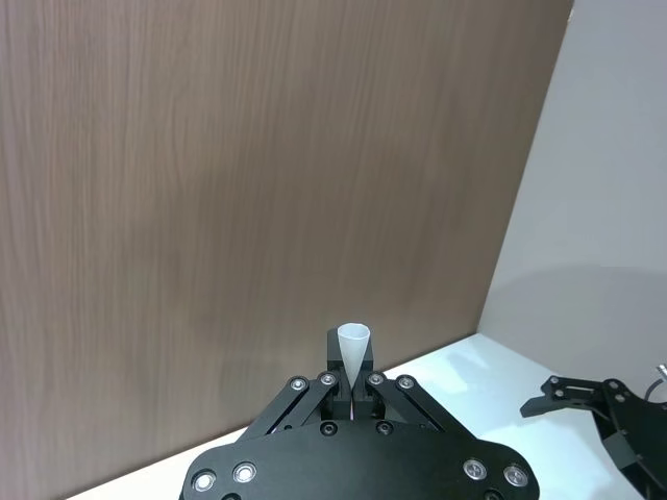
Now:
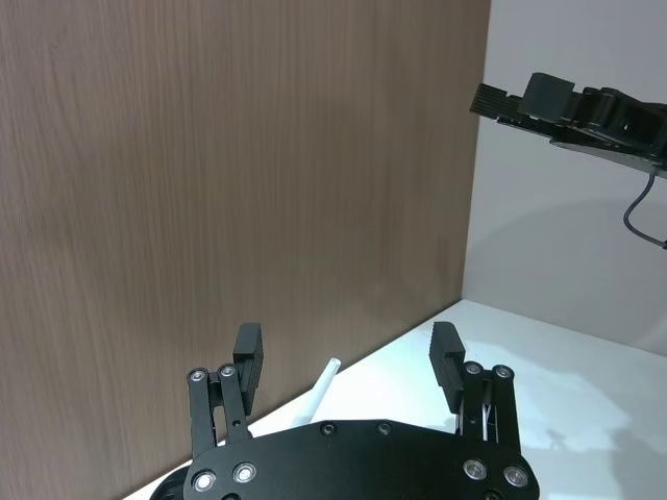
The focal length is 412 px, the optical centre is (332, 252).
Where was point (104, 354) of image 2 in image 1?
[167, 344]
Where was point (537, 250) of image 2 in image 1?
[557, 303]
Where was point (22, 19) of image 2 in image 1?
[160, 77]
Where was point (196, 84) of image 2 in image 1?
[279, 131]
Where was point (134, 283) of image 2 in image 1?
[201, 290]
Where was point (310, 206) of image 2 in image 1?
[354, 238]
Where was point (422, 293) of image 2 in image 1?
[441, 324]
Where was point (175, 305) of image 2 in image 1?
[228, 311]
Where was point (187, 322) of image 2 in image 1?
[235, 326]
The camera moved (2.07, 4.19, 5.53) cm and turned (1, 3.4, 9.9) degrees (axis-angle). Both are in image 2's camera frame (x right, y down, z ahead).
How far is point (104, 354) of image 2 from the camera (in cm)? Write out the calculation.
In image 1: (167, 344)
Lens distortion: small
Corrected for the turn = (167, 344) rotated by (-1, -3.4, -9.9) degrees = (157, 384)
Disparity in x = 157 - 104 = 53 px
Pixels from centre = 157 - 332 = -175 px
Depth = (focal length * move right - pixels from centre * move ahead) / disparity = (412 * 2.07 - (-175) * 5.53) / 53 = (852.84 - (-967.75)) / 53 = 1820.59 / 53 = 34.4 cm
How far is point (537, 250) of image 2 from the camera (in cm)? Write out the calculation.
In image 1: (557, 303)
Lens distortion: small
Corrected for the turn = (557, 303) rotated by (-1, -3.4, -9.9) degrees = (532, 272)
Disparity in y = 272 - 250 = 22 px
Pixels from centre = 272 - 252 = 20 px
Depth = (focal length * move down - pixels from centre * move ahead) / disparity = (412 * 4.19 - 20 * 5.53) / 22 = (1726.28 - 110.6) / 22 = 1615.68 / 22 = 73.4 cm
